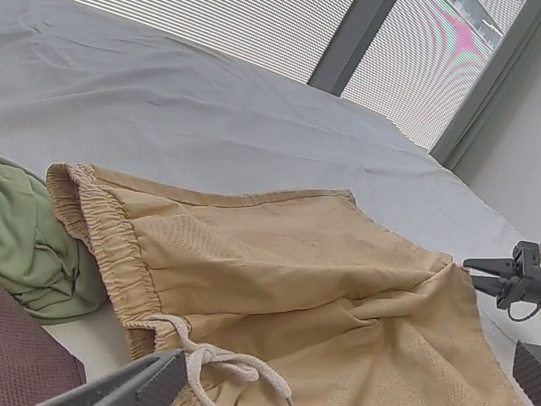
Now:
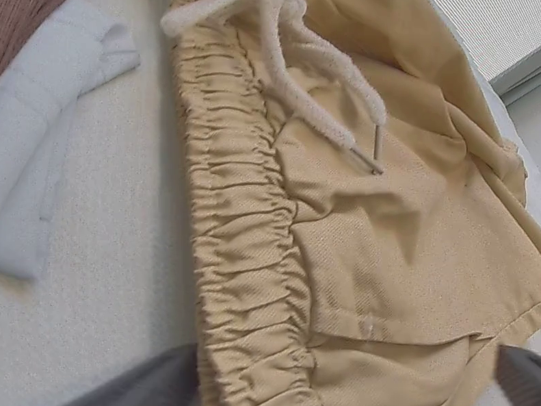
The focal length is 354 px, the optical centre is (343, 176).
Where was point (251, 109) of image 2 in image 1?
out of view
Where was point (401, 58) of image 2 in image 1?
[299, 308]
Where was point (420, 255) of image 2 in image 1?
out of view
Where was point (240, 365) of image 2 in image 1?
out of view
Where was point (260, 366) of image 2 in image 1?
out of view
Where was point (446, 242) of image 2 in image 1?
out of view
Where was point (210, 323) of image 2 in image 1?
out of view
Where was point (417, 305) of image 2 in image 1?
out of view
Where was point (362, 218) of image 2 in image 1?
out of view
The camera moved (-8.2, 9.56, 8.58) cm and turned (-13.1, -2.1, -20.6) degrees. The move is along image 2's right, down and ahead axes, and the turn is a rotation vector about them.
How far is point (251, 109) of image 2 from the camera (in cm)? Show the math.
In image 1: out of view, so can't triangulate
Estimated depth ≈ 11.7 cm
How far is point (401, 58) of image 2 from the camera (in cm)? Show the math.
In image 1: (299, 308)
Lens distortion: too large to triangulate
Estimated depth ≈ 20.5 cm
